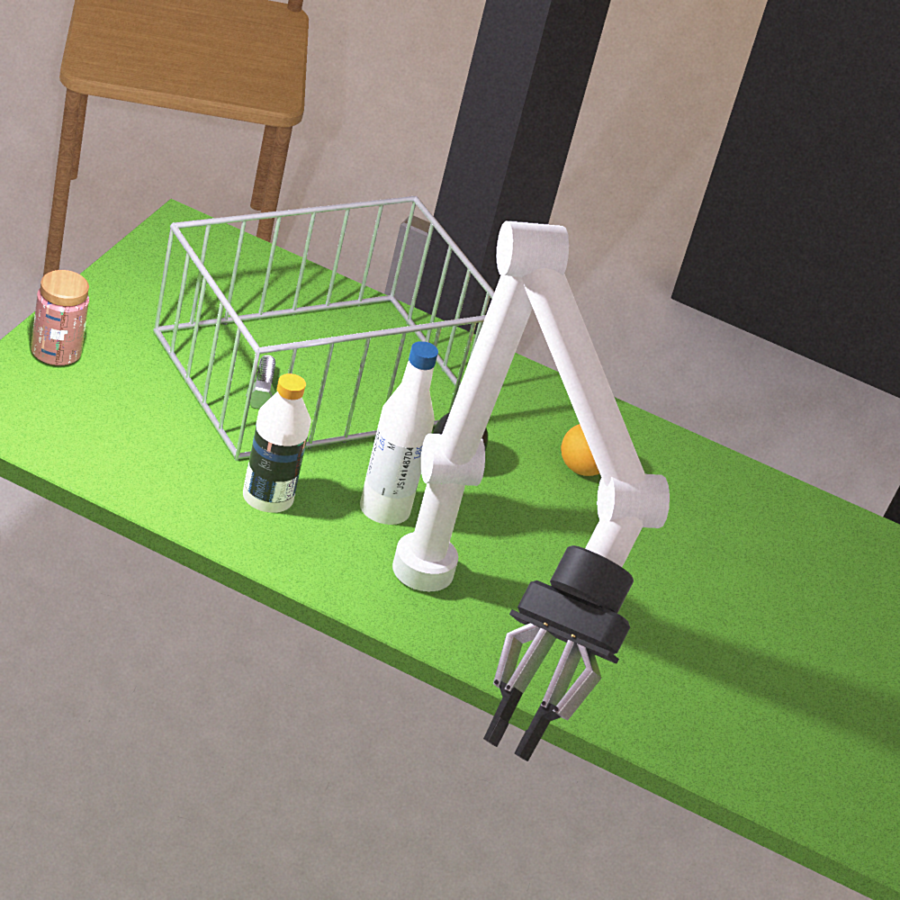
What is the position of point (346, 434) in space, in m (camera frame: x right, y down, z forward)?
(-0.122, -0.019, 2.842)

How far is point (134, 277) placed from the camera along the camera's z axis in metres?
3.022

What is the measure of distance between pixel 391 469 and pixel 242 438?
0.617 ft

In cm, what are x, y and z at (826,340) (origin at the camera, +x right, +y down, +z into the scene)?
(75.9, -22.0, 482.2)

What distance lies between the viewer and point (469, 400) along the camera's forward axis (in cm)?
249.5

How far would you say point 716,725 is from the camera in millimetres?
2603

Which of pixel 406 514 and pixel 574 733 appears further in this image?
pixel 406 514

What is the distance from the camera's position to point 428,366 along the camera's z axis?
2.631 m

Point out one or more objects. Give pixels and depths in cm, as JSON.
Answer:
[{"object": "bottle", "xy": [278, 448], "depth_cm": 266.6}]

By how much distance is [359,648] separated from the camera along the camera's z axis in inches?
103.02

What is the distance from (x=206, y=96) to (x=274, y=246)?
1.410 metres

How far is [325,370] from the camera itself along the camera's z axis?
2.756 m

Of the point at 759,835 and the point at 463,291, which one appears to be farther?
the point at 463,291

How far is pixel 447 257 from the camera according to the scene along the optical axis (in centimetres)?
295.0

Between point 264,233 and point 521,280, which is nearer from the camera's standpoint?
point 521,280

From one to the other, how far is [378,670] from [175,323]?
115.8cm

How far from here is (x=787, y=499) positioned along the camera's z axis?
2946 mm

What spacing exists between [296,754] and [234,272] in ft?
3.405
